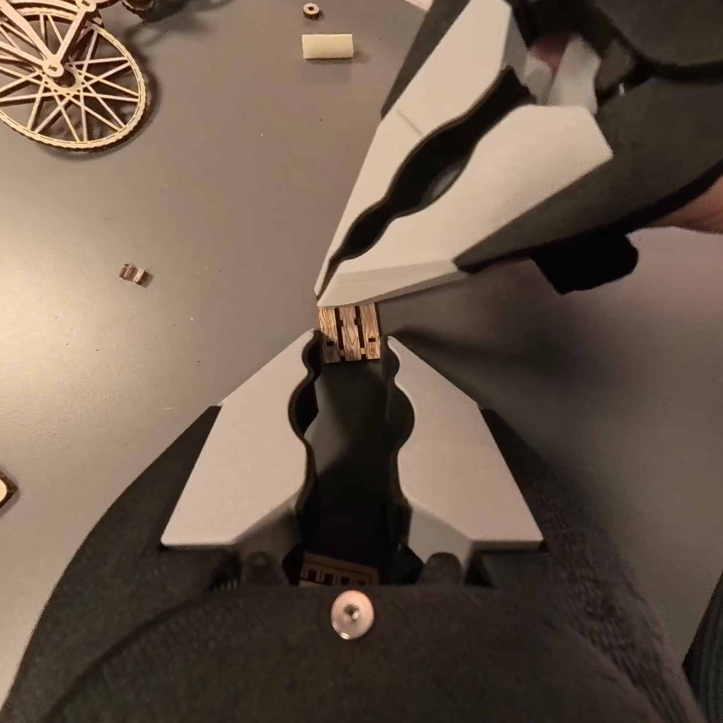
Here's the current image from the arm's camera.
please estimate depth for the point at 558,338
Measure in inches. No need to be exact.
7 inches
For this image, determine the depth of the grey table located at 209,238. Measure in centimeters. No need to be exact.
16 centimeters
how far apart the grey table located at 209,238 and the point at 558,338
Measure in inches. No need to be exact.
7 inches
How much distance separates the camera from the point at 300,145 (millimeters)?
184 millimeters
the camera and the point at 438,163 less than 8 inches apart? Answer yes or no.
Yes
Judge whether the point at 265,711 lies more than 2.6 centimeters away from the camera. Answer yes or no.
Yes
